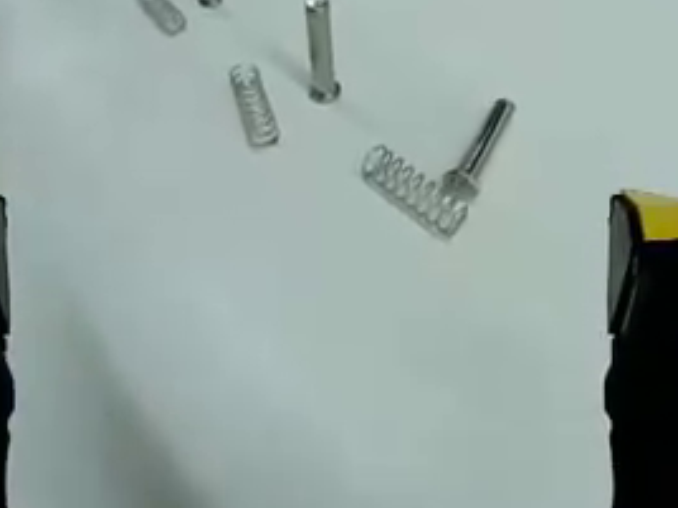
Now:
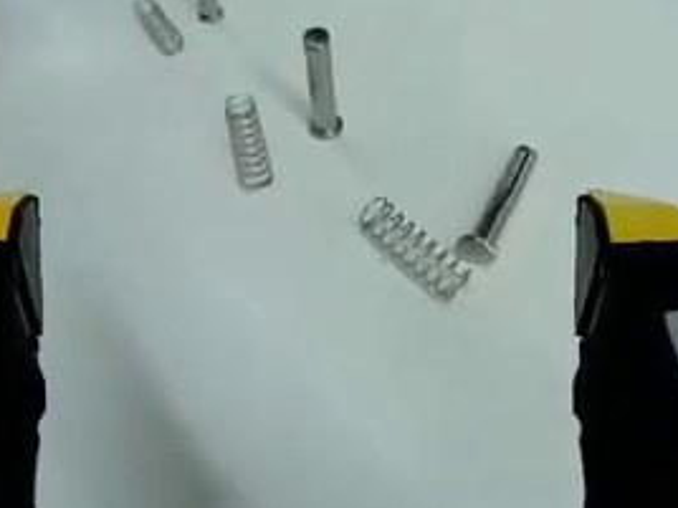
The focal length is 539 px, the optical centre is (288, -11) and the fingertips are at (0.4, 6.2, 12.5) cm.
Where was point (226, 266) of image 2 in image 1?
[238, 216]
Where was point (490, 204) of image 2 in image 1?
[473, 146]
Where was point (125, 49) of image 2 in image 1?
[129, 31]
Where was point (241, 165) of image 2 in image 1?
[249, 127]
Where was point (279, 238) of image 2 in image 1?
[284, 191]
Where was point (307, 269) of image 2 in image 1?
[315, 214]
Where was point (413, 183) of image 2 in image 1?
[407, 135]
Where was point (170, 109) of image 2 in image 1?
[175, 84]
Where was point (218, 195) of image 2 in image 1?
[225, 157]
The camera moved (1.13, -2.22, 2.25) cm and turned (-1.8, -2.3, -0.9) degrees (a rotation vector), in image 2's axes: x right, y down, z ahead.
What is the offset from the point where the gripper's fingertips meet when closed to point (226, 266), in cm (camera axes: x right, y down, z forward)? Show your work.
Match in image 1: (238, 216)
Lens distortion: too large to triangulate
Estimated depth ≈ 19.8 cm
Right of the camera ≈ -2.5 cm
Down from the camera ≈ 11.3 cm
Offset = (right, down, depth) - fingertips = (-2.5, 11.3, 19.8) - (0.4, 6.2, 12.5) = (-2.9, 5.1, 7.3) cm
Between the fingers? no
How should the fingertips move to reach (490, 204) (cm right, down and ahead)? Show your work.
Match in image 1: (473, 146)
Lens distortion: too large to triangulate
Estimated depth ≈ 20.5 cm
Right of the camera ≈ 8.6 cm
Down from the camera ≈ 9.2 cm
Offset = (right, down, depth) - fingertips = (8.6, 9.2, 20.5) - (0.4, 6.2, 12.5) = (8.2, 3.0, 8.0) cm
Between the fingers? no
